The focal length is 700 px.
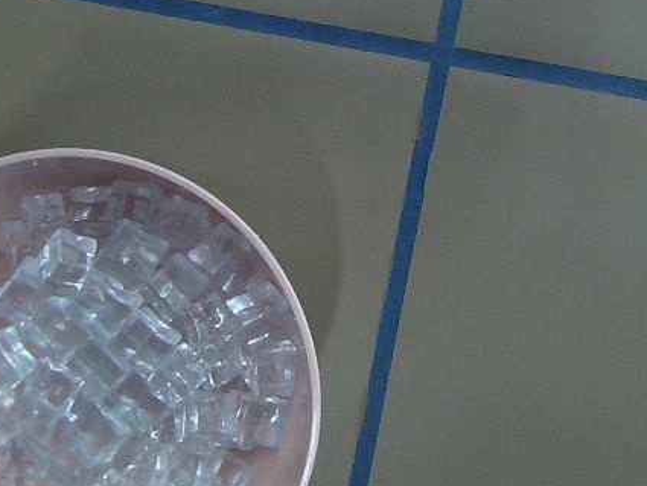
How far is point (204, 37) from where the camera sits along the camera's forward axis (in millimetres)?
366

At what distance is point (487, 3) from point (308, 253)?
0.161m

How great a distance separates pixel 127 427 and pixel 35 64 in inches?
7.68

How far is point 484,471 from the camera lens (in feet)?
1.259

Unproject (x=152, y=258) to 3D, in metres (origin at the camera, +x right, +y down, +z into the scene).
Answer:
(-0.078, 0.007, 0.322)

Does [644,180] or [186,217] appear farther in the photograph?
[644,180]

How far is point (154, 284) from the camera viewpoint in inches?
12.72

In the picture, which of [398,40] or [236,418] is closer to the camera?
[236,418]

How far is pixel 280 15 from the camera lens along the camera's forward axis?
363 mm

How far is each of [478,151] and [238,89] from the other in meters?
0.131

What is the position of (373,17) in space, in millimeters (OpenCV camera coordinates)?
(26, -118, 361)

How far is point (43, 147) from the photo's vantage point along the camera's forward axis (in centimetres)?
37.5

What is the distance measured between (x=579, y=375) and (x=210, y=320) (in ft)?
0.643

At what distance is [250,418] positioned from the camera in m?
0.336

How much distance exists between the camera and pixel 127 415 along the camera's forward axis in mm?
330

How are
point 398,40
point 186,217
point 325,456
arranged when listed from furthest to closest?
point 325,456, point 398,40, point 186,217

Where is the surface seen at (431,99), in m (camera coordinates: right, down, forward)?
(0.057, -0.075, 0.364)

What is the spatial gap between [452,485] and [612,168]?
0.615ft

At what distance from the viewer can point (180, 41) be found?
0.366 m

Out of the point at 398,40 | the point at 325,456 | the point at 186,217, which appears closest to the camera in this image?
the point at 186,217

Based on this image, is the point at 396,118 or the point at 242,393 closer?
the point at 242,393

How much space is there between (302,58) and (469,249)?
0.438 ft

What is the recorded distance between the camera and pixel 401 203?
371 mm
